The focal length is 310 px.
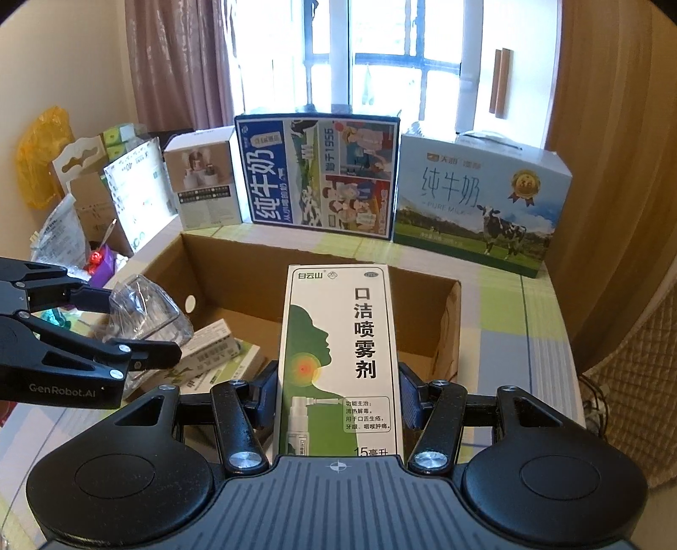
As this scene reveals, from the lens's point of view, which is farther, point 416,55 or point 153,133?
point 416,55

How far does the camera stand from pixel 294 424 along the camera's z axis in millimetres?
107

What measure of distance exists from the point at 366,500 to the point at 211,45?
1.675 m

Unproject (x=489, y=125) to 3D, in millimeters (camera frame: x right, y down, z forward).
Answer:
(456, -501, 775)

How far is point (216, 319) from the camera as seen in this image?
42.0 centimetres

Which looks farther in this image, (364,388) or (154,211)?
(154,211)

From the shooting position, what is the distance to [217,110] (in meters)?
1.283

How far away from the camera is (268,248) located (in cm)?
33.0

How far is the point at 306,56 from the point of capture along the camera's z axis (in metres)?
2.328

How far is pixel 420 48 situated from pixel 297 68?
3.742 feet

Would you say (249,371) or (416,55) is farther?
(416,55)

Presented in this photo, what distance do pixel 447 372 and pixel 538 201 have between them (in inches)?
13.22

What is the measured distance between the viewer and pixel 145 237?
3.752 feet

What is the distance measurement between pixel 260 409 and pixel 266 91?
8.659ft

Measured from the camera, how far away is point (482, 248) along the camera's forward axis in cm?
48.3

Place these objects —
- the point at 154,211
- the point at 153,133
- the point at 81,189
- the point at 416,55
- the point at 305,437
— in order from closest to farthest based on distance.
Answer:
1. the point at 305,437
2. the point at 81,189
3. the point at 154,211
4. the point at 153,133
5. the point at 416,55

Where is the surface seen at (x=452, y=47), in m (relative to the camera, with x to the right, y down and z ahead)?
(1.004, -2.139, 2.021)

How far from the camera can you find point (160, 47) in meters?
1.112

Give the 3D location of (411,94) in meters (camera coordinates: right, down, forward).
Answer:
(0.672, -1.807, 2.438)

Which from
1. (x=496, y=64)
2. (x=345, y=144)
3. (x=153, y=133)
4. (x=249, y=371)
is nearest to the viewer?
(x=249, y=371)

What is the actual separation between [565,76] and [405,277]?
490 mm

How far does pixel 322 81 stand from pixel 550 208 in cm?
286.1

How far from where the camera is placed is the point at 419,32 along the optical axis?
2.015 meters
